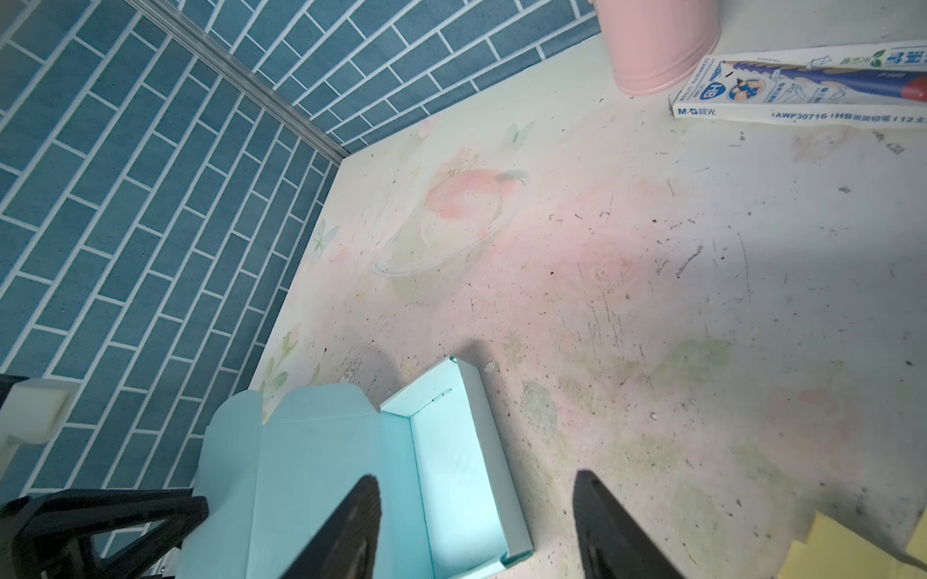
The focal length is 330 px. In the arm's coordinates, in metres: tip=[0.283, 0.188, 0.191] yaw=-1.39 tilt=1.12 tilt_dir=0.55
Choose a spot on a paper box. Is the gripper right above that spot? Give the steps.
Paper box: at (278, 471)
Spot straight below the gripper: (629, 499)
Gap right in the image: about -0.222 m
Gap up in the image: about 0.020 m
Image right, in the arm's axes = (cos(yaw), sin(yaw)) = (cos(-1.39), sin(-1.39)) = (0.180, -0.984)
Image up, in the arm's axes = (-sin(yaw), cos(yaw)) = (0.984, 0.180)
Move = gap right * image right + gap up * image up = -0.222 * (0.180, -0.984) + 0.020 * (0.984, 0.180) = (-0.020, 0.222) m
Target = tip + move = (0.283, 0.188) + (-0.020, 0.222) = (0.263, 0.410) m
Distance to move = sqrt((-0.020)^2 + 0.222^2) = 0.223 m
Lined up (within 0.02 m)? 0.223 >= 0.02, so no
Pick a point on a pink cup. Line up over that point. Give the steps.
Pink cup: at (658, 34)
Spot straight below the gripper: (629, 499)
Gap right in the image: about 0.116 m
Gap up in the image: about 0.322 m
Image right, in the arm's axes = (cos(yaw), sin(yaw)) = (cos(-1.39), sin(-1.39)) = (0.180, -0.984)
Image up, in the arm's axes = (-sin(yaw), cos(yaw)) = (0.984, 0.180)
Move = gap right * image right + gap up * image up = 0.116 * (0.180, -0.984) + 0.322 * (0.984, 0.180) = (0.338, -0.056) m
Target = tip + move = (0.283, 0.188) + (0.338, -0.056) = (0.621, 0.132) m
Distance to move = sqrt(0.338^2 + (-0.056)^2) = 0.343 m
Lined up to begin with (within 0.02 m)? 0.343 >= 0.02, so no
